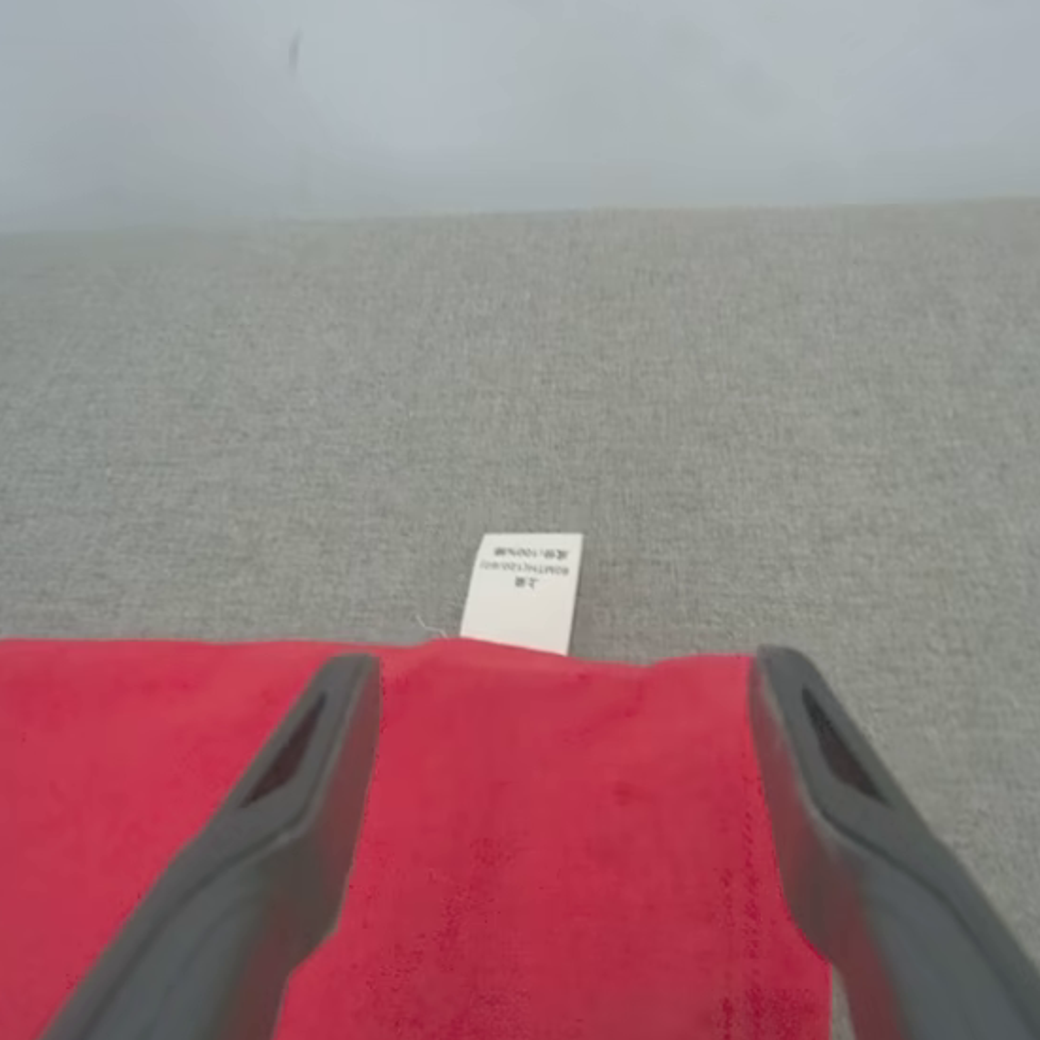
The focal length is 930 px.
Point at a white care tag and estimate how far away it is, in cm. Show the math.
Position in the image: (521, 587)
Endpoints: (468, 579), (576, 594)
Apparent span = √((576 - 468)² + (594 - 579)²) = 109 px
Real span ≈ 2.8 cm
Distance = focal length × real span / apparent span = 930 × 2.8 / 109 = 23.9 cm
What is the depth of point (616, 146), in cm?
45.8
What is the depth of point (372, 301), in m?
0.307
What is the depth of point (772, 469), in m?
0.256
